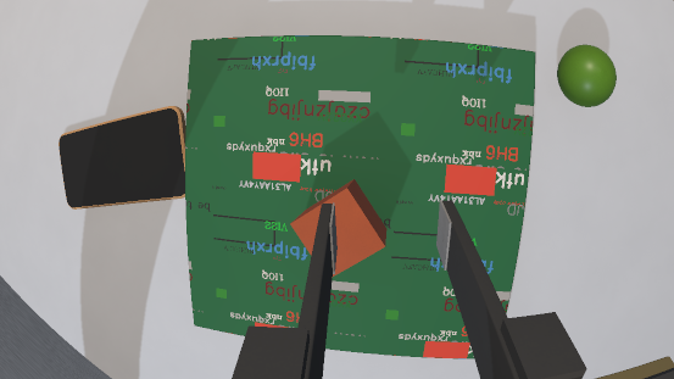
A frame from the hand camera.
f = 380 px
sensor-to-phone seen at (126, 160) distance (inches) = 11
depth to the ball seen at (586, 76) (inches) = 8
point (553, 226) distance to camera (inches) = 10
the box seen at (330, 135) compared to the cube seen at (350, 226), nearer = cube
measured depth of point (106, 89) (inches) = 11
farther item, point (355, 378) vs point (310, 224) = point (355, 378)
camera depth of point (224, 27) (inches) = 10
